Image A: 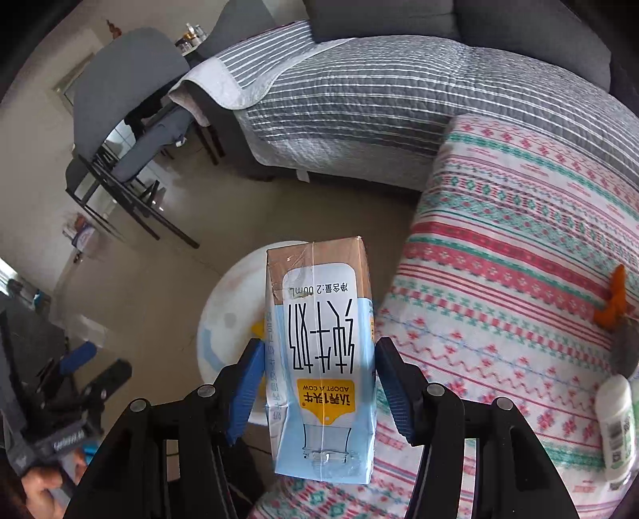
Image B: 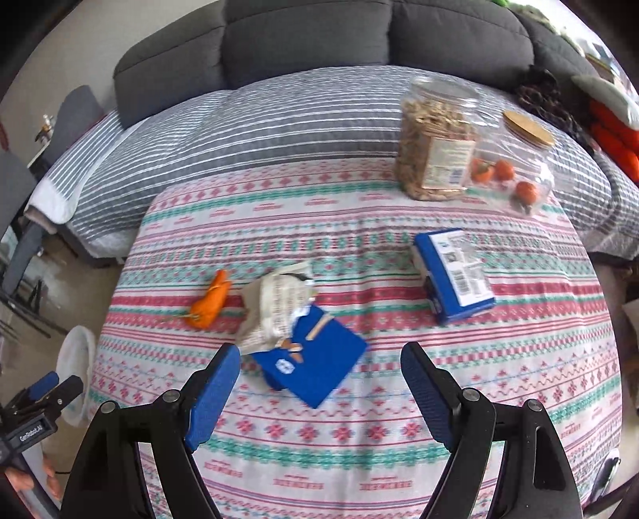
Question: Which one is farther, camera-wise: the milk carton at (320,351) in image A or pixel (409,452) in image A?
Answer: That would be pixel (409,452) in image A.

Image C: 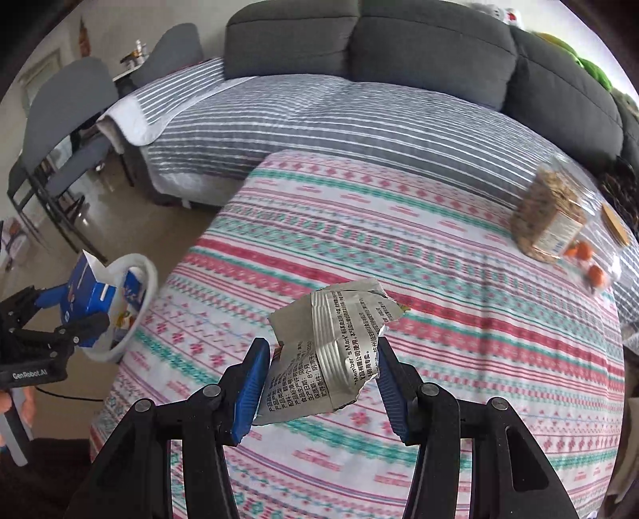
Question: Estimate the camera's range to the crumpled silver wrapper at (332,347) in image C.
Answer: Around 10.8 centimetres.

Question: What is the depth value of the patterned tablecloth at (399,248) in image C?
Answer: About 28.0 centimetres from the camera.

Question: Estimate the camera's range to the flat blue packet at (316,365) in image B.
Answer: The flat blue packet at (316,365) in image B sits about 18.7 centimetres away.

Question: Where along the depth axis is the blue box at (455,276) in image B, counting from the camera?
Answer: Looks like 19.9 centimetres.

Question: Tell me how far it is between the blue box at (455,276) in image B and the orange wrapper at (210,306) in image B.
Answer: Approximately 23.8 centimetres.

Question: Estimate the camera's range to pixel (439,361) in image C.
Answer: Close to 20.5 centimetres.

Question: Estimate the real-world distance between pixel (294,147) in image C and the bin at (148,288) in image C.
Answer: Looks like 35.1 centimetres.

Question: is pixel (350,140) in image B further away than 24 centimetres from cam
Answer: yes

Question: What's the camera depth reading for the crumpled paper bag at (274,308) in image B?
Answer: Roughly 19.7 centimetres.

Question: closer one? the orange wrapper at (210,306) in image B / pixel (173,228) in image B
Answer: The orange wrapper at (210,306) in image B is closer.

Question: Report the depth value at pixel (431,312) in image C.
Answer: 23.3 centimetres.

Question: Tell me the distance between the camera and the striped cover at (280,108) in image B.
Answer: 37.1 centimetres or so.

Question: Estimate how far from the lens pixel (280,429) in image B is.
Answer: Roughly 17.9 centimetres.

